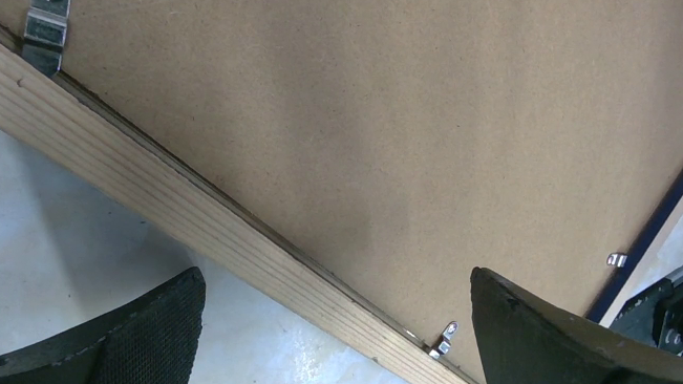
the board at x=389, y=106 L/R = right
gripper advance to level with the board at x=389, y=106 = 0.059 m
